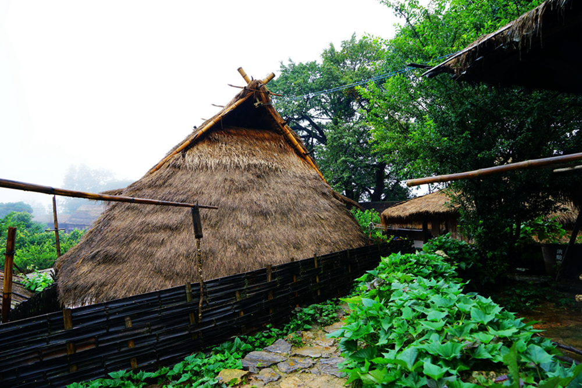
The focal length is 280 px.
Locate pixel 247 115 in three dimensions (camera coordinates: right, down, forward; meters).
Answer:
(-1.30, -2.35, 8.33)

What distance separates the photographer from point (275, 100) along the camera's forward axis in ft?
74.3

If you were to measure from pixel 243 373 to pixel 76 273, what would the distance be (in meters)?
3.63

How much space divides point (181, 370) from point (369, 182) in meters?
18.1

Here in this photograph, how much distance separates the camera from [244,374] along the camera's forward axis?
3.07 metres

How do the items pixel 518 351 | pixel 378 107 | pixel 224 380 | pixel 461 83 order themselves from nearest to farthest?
pixel 518 351 < pixel 224 380 < pixel 461 83 < pixel 378 107

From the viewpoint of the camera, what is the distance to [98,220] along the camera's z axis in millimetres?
5832

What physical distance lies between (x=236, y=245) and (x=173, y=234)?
115 centimetres

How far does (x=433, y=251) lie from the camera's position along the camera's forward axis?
210 inches

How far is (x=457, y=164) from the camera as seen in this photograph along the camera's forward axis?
572 cm

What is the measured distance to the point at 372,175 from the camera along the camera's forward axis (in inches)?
775

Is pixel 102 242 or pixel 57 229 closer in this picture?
pixel 102 242

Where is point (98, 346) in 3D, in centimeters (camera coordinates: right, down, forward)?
(-222, 176, 319)

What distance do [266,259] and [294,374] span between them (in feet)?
7.42

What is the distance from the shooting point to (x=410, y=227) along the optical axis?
13188 millimetres

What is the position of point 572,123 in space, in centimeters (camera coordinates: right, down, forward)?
(510, -128, 503)

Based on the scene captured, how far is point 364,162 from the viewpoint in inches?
723

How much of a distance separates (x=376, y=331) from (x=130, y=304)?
300 centimetres

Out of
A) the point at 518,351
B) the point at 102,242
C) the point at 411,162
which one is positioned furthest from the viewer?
the point at 411,162

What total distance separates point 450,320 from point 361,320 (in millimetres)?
703

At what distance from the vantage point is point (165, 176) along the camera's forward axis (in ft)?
19.9

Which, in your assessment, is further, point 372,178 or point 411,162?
point 372,178

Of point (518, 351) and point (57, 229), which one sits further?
point (57, 229)
